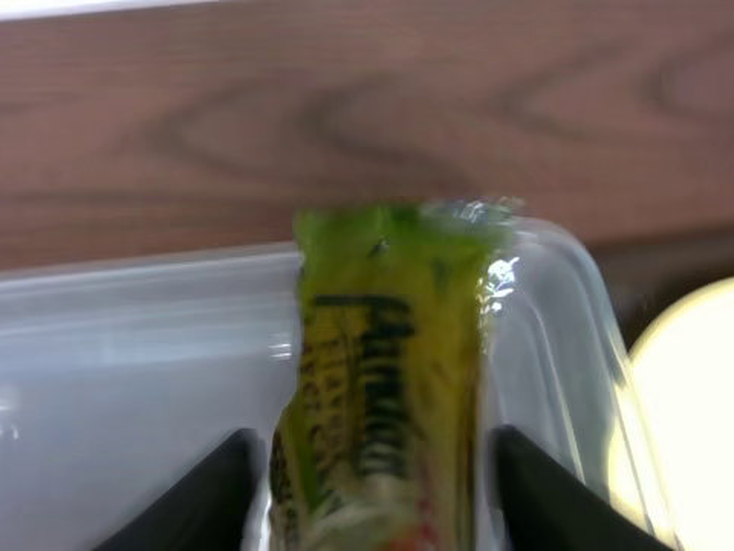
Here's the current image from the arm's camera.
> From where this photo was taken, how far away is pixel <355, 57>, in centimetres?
29.7
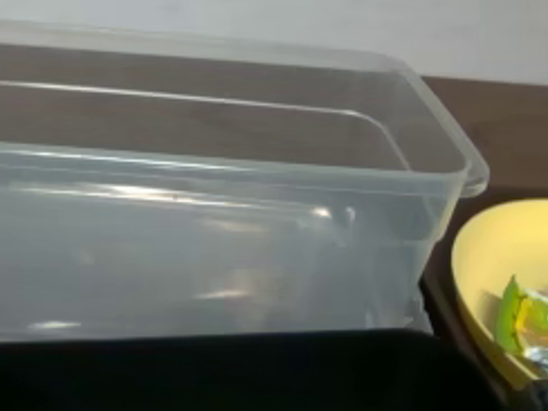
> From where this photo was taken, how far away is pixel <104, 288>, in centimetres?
30.8
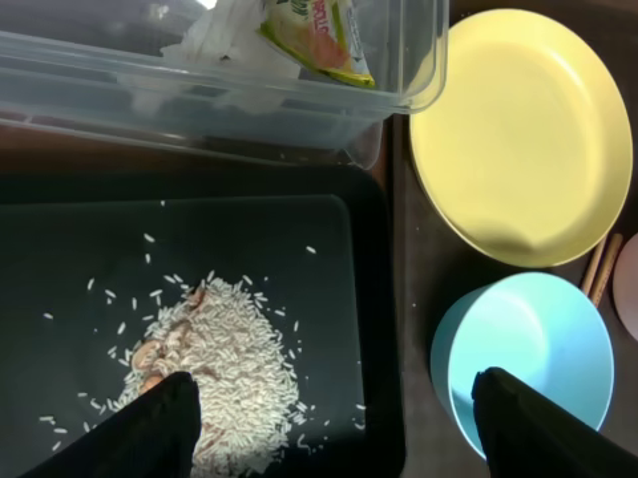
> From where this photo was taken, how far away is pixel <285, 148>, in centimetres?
27.4
